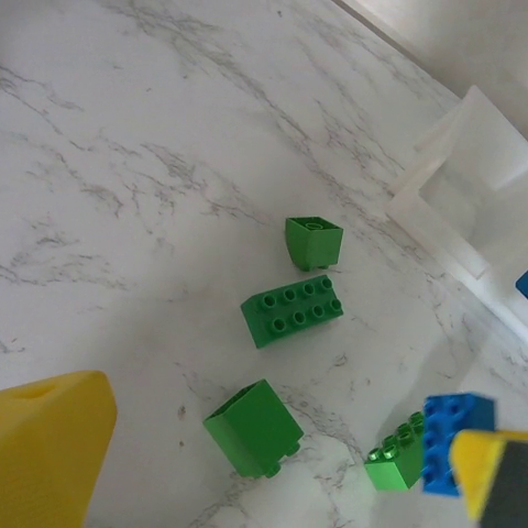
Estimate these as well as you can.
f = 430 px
**Suppose the gripper picks items starting from the bottom of the frame and working up. Which of the longer green lego seen at x=394, y=464 or the small green cube seen at x=312, y=239 does it pick second? Format: JSON**
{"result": "the small green cube"}

**If every pixel's x is replaced by the image width minus x, which side of the longer green lego seen at x=394, y=464 does the small green block seen at x=254, y=429 land on, left or right? Format: JSON**
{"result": "right"}

**If the blue brick seen at x=450, y=413 drifted to the left in the image and the small green block seen at x=254, y=429 didn't move, would the two get closer horizontally? Format: JSON**
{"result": "yes"}

**Suppose the image is mirrored top-to-bottom; is the blue brick seen at x=450, y=413 then positioned higher in it than the small green cube seen at x=312, y=239? Format: JSON**
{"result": "yes"}

**To set a block down between the longer green lego seen at x=394, y=464 and the small green cube seen at x=312, y=239 in the image, which side of the longer green lego seen at x=394, y=464 should it go on, left or right? Format: JSON**
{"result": "left"}

**Scanning the image left to right, which of the blue brick seen at x=450, y=413 or the small green cube seen at x=312, y=239 would the arm reach last? Format: JSON**
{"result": "the blue brick"}

